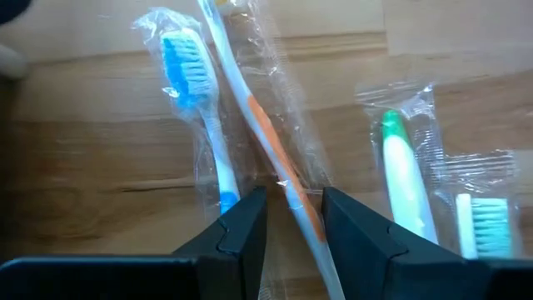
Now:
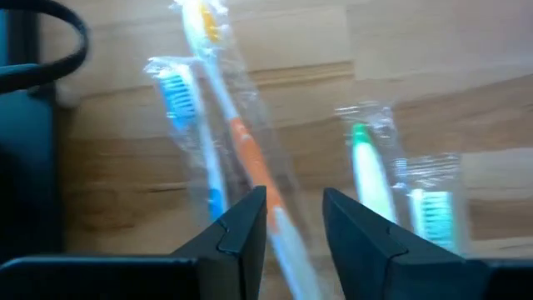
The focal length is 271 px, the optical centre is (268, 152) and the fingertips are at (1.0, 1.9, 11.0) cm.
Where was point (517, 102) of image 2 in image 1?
out of view
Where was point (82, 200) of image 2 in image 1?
[35, 201]
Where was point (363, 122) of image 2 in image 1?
[396, 109]
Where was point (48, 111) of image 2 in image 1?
out of view
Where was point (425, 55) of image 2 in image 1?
[475, 27]
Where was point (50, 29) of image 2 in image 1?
out of view
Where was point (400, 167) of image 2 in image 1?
[440, 167]
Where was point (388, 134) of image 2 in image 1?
[427, 124]
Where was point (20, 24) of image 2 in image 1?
out of view
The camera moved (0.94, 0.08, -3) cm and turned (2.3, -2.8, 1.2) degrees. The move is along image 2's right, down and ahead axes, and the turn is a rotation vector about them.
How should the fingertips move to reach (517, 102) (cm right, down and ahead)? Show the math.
In image 1: out of view, so can't triangulate
Estimated depth ≈ 13.7 cm
Right of the camera ≈ 12.8 cm
Down from the camera ≈ -2.6 cm
Offset = (right, down, depth) − fingertips = (12.8, -2.6, 13.7) − (1.0, 1.9, 11.0) = (11.8, -4.5, 2.7) cm
Would closing now pinch that exact spot? no
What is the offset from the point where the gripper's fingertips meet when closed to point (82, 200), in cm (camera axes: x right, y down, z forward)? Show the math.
In image 1: (35, 201)
Lens distortion: small
With the camera's turn undone = (35, 201) rotated by (-2.3, 2.8, -1.2) degrees = (56, 215)
Shift in x = 56 − 82 = -26 px
Pixels from centre = 56 − 268 = -212 px
Depth = (focal length × move right − pixels from centre × move ahead) ÷ shift = (271 × 0.94 − (-212) × (-3)) ÷ (-26) = (254.74 − 636) ÷ (-26) = -381.26 ÷ (-26) = 14.7 cm
Right of the camera = (x − centre x) × depth ÷ focal length = (82 − 268) × 14.7 ÷ 271 = -10.1 cm
Down from the camera = (y − centre y) × depth ÷ focal length = (200 − 152) × 14.7 ÷ 271 = 2.6 cm
Offset = (right, down, depth) − fingertips = (-10.1, 2.6, 14.7) − (1.0, 1.9, 11.0) = (-11.1, 0.7, 3.7) cm
Would closing now pinch that exact spot? no
